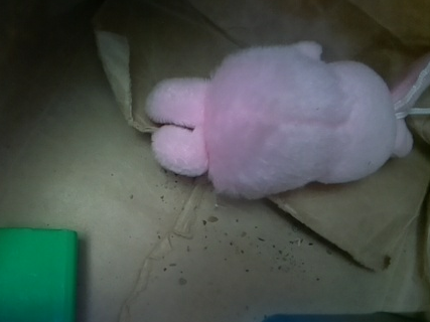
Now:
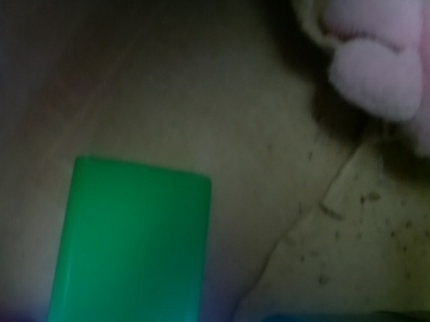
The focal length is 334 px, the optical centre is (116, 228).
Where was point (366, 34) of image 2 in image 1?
[168, 123]
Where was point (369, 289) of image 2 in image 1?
[217, 284]
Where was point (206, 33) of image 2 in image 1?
[79, 123]
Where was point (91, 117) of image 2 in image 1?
[8, 195]
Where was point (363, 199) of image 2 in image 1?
[205, 222]
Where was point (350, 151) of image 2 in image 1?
[190, 190]
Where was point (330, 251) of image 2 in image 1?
[185, 262]
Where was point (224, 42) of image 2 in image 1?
[92, 128]
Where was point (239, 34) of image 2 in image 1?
[102, 120]
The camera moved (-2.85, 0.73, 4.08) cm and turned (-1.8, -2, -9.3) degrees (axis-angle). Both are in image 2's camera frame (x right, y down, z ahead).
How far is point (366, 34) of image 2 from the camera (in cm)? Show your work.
In image 1: (168, 123)
Lens distortion: too large to triangulate
Estimated depth ≈ 6.8 cm
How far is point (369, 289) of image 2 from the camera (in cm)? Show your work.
In image 1: (217, 284)
Lens distortion: too large to triangulate
Estimated depth ≈ 8.4 cm
